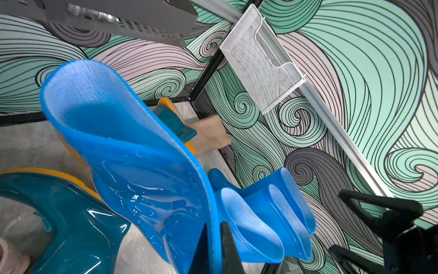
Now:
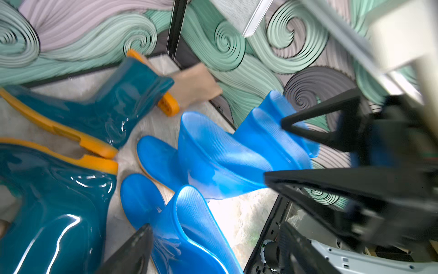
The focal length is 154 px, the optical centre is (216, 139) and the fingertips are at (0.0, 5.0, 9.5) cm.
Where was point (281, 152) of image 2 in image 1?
[287, 226]
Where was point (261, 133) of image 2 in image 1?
[272, 206]
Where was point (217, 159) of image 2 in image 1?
[237, 225]
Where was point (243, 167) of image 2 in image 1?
[256, 236]
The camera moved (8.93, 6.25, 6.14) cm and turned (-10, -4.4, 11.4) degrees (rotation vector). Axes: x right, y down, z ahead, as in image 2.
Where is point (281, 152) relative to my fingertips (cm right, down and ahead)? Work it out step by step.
In image 1: (287, 226)
Lens distortion: small, but non-square pixels can throw off triangulation
Depth by eye: about 29.2 cm
Right of the camera: about 12.5 cm
Down from the camera: about 2.3 cm
Offset = (right, down, depth) - fingertips = (12.5, 2.3, 29.2) - (0.0, 5.0, 9.5) = (12.5, -2.7, 19.7) cm
Would the fingertips close on that exact spot? no
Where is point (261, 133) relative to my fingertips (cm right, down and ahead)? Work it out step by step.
In image 1: (272, 206)
Lens distortion: small, but non-square pixels can throw off triangulation
Depth by eye: about 29.2 cm
Right of the camera = (x - centre x) * depth / focal length = (261 - 216) * 29.2 / 154 = 8.5 cm
Down from the camera = (y - centre y) * depth / focal length = (133 - 139) * 29.2 / 154 = -1.1 cm
Offset = (right, down, depth) - fingertips = (8.5, -1.1, 29.2) - (0.0, 5.0, 9.5) = (8.5, -6.1, 19.7) cm
Would the fingertips close on that exact spot? no
